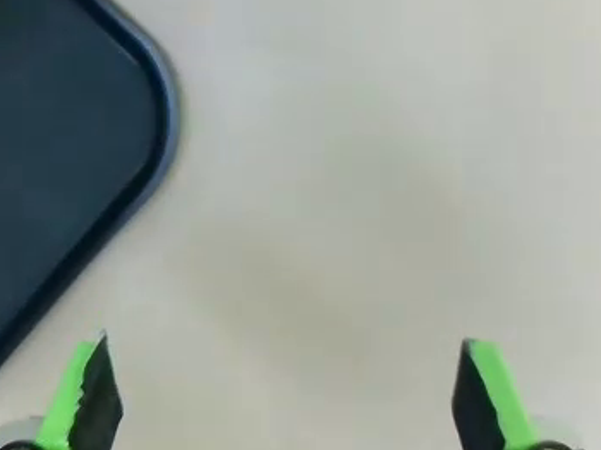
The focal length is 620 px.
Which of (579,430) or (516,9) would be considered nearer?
(516,9)

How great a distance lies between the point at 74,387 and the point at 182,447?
0.826 feet

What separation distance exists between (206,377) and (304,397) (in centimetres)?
5.6

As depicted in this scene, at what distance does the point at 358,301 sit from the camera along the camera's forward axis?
1.092 feet

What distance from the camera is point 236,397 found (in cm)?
34.4

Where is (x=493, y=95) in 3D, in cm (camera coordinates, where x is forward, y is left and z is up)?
(31.2, -10.2, 6.7)

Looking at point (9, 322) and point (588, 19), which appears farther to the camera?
point (9, 322)

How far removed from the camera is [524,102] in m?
0.313

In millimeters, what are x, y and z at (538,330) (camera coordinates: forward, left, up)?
(337, -137, -62)

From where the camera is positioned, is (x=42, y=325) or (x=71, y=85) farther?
(x=42, y=325)

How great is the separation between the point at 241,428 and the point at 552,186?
0.222 meters

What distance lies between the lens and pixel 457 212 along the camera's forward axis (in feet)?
1.063

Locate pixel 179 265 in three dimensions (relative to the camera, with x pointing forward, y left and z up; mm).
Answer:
(329, 65, -22)

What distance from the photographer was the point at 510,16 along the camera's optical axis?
30.4cm

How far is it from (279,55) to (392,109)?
64 millimetres

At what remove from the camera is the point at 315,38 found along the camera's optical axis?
1.008ft

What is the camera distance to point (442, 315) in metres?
0.334

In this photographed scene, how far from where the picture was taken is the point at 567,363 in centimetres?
34.1

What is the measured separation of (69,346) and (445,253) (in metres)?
0.218

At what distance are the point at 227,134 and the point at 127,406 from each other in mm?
169

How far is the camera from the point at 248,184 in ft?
1.053
